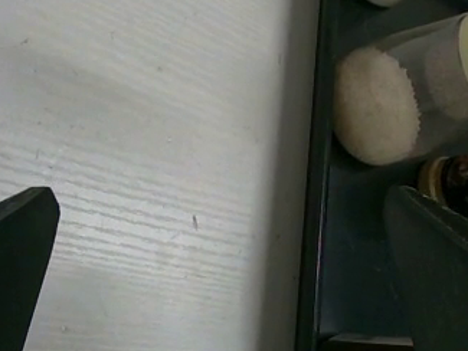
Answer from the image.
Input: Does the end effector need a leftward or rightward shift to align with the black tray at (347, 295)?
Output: Aligning the TCP with the black tray at (347, 295) requires a shift to the right.
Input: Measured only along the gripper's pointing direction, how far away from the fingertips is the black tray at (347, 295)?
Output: The forward distance from the fingertips along the gripper's axis to the black tray at (347, 295) is 2.8 cm.
